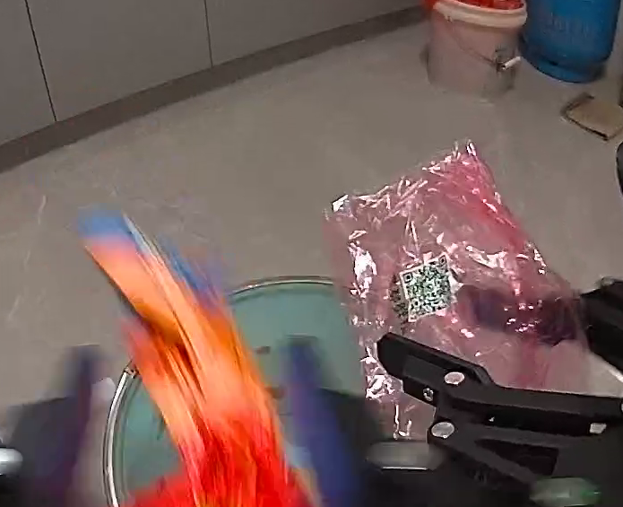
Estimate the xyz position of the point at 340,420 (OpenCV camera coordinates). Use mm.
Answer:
(6, 30, 97)

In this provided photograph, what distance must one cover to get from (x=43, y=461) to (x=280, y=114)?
123.8cm

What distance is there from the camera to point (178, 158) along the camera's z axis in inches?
44.03

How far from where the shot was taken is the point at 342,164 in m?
1.130

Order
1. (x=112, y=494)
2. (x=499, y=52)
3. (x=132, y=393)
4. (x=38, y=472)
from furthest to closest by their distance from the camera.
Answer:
(x=499, y=52)
(x=132, y=393)
(x=112, y=494)
(x=38, y=472)

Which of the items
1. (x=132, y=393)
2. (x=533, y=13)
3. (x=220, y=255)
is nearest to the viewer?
(x=132, y=393)

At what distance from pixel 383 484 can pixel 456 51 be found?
1354 mm

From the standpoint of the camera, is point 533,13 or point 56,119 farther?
point 533,13

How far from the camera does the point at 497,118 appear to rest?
130.2 cm

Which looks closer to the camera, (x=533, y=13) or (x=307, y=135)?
(x=307, y=135)

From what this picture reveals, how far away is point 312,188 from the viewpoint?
106.8 centimetres

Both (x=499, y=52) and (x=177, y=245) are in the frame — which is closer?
(x=177, y=245)

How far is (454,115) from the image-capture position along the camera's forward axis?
4.263 ft

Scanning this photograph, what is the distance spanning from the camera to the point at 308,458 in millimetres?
93

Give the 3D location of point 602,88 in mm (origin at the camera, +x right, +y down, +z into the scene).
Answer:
(910, -466, 1465)

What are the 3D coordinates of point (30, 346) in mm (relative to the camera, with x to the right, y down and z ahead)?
(-423, 150, 763)

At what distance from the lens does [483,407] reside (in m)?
0.159

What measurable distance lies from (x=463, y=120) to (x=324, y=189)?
456 millimetres

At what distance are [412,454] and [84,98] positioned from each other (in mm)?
1169

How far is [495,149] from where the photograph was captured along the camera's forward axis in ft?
3.960

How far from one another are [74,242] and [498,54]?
1067mm

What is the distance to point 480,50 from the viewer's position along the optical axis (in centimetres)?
124.7

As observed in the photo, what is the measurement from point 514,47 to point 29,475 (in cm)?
143.9
